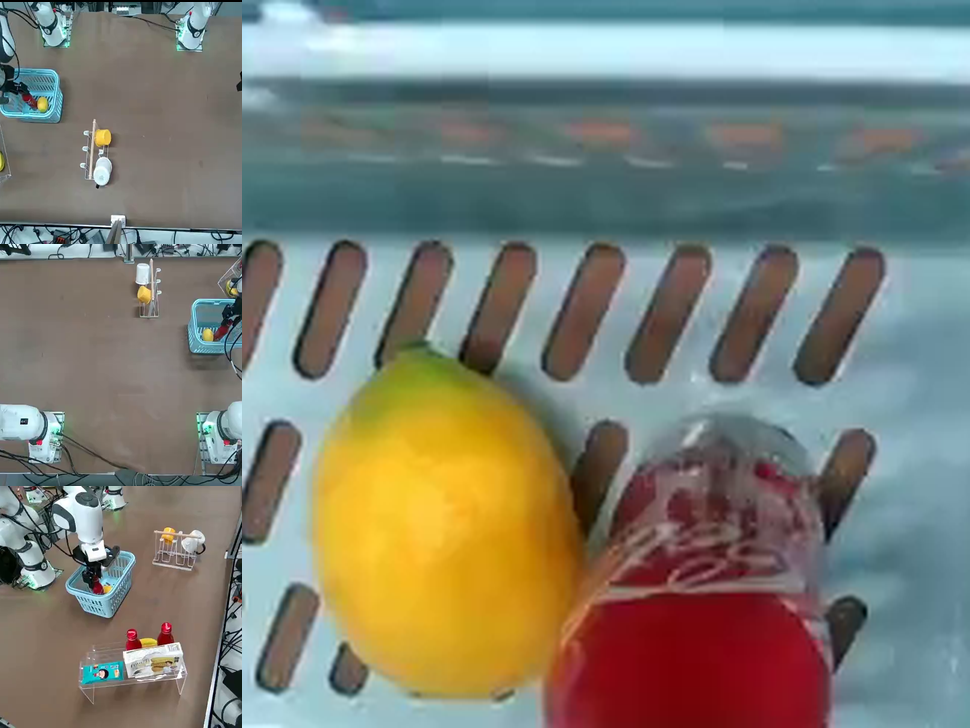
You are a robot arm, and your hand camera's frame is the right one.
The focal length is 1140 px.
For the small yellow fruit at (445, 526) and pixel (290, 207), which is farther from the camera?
Pixel (290, 207)

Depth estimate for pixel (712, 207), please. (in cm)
28.5 cm

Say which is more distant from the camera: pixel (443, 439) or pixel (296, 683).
Pixel (296, 683)

